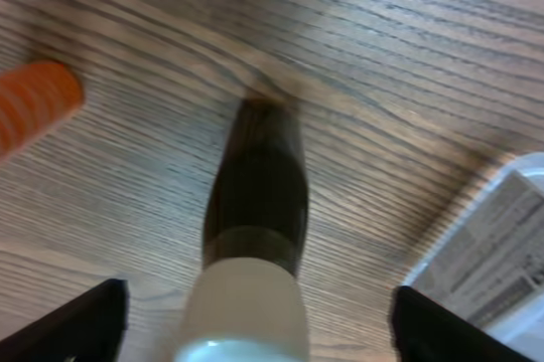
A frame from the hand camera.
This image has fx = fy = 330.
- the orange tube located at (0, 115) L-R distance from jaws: 9 cm left
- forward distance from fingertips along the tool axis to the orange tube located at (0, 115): 4 cm
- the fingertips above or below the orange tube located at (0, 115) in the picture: below
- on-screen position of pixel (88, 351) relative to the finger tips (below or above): below
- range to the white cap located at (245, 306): 7 cm
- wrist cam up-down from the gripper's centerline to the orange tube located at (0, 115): 4 cm up
